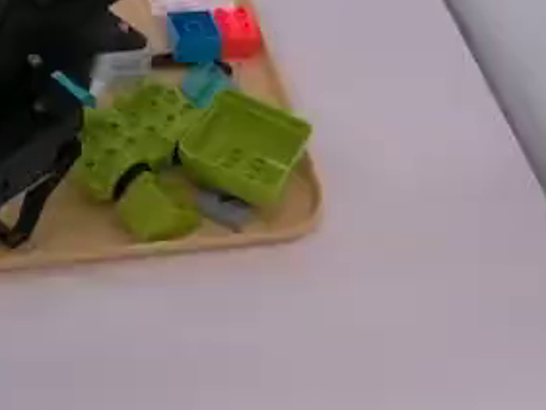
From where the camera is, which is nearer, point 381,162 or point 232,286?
point 232,286

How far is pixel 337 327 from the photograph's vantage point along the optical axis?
1.444 ft

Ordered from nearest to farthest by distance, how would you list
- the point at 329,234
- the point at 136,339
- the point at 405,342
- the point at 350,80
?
the point at 136,339
the point at 405,342
the point at 329,234
the point at 350,80

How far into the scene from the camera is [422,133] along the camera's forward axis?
56.4 cm

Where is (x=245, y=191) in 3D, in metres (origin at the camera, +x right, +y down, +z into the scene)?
(-0.016, -0.007, 0.453)

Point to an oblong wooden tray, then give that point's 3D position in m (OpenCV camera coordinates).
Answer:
(70, 241), at (-0.118, 0.022, 0.445)

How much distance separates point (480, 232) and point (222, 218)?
175 millimetres

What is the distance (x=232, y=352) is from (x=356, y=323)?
0.078 metres

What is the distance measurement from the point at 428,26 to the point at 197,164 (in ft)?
0.948

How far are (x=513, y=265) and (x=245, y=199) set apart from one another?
0.595 feet

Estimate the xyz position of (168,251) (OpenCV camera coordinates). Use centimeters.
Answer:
(-6.2, 2.8, 44.8)

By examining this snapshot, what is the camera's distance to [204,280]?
1.464 ft

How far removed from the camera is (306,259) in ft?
1.539

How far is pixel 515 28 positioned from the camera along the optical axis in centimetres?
61.8

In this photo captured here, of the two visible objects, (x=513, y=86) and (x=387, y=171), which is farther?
(x=513, y=86)

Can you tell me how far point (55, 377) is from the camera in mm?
390

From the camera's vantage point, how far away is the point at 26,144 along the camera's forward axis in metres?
0.326

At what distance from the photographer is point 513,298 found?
1.566 feet
